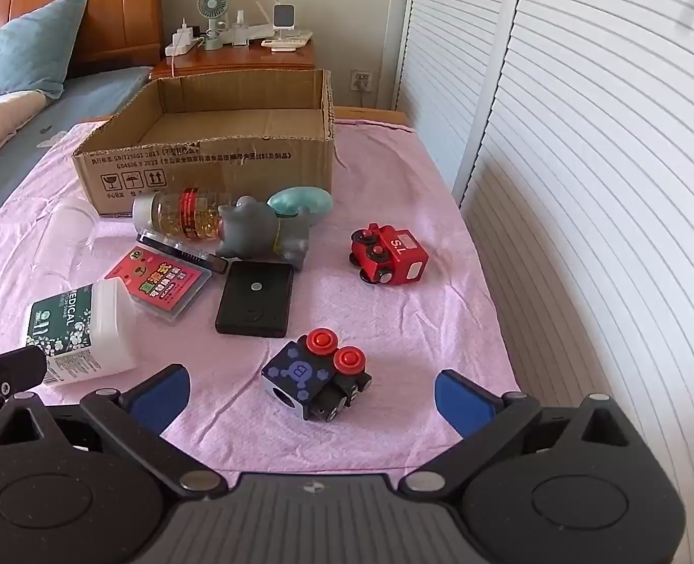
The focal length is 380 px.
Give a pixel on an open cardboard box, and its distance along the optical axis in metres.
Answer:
[219,166], 0.309 metres

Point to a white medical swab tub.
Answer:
[83,330]

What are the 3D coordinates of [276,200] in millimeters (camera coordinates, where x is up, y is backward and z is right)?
(67, -305, -57)

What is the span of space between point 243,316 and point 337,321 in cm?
6.8

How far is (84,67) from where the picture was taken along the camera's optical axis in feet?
2.934

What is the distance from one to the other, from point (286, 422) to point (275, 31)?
122.3cm

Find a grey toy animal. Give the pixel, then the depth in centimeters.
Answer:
[265,233], 27.9 centimeters

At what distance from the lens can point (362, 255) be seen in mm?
300

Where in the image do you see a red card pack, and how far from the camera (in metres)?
(158, 282), 0.272 metres

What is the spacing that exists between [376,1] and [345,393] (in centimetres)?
137.8

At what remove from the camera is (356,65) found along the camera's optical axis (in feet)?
4.183

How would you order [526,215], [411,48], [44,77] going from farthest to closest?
1. [411,48]
2. [44,77]
3. [526,215]

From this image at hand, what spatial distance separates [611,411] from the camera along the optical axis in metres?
0.072

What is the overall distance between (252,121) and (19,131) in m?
0.734

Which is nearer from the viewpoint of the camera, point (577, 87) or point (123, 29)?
point (577, 87)

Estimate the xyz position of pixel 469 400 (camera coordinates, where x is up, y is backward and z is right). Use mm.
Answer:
(-35, -107, 37)

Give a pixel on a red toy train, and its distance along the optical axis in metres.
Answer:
(391, 256), 0.295 metres

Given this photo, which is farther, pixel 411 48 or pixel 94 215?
pixel 411 48

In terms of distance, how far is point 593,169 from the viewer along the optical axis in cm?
37.8

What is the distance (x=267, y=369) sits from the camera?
0.216 m

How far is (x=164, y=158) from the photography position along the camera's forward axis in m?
0.295

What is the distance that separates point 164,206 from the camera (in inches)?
11.50
